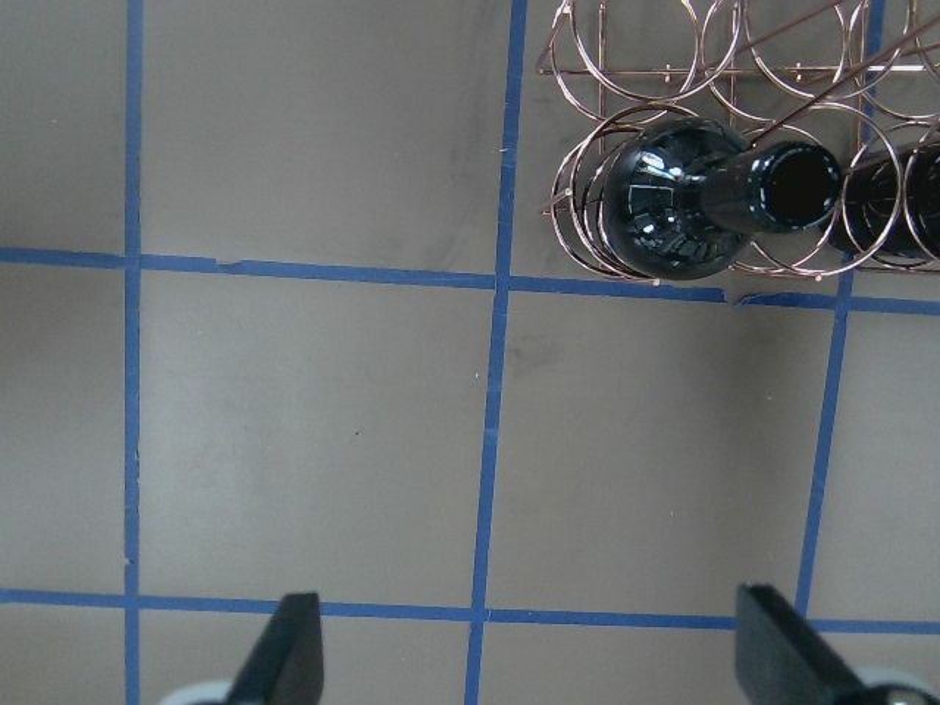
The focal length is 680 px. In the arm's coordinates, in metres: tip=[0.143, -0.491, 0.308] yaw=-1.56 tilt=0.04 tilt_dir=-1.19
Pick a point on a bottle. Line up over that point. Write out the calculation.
Bottle: at (686, 197)
Where the gripper would land: (477, 401)
Gap right in the picture ≈ 0.078 m
Gap up in the picture ≈ 0.110 m
Picture right, in the arm's axes = (cos(yaw), sin(yaw)) = (cos(-1.56), sin(-1.56)) = (0.011, -1.000)
Picture up, in the arm's axes = (-sin(yaw), cos(yaw)) = (1.000, 0.011)
Move = gap right × picture right + gap up × picture up = 0.078 × (0.011, -1.000) + 0.110 × (1.000, 0.011) = (0.111, -0.077) m
New position = tip + move = (0.143, -0.491) + (0.111, -0.077) = (0.254, -0.568) m
Length of the move = √(0.111² + (-0.077)²) = 0.135 m
Lined up before the move (within 0.02 m)? 0.135 ≥ 0.02, so no
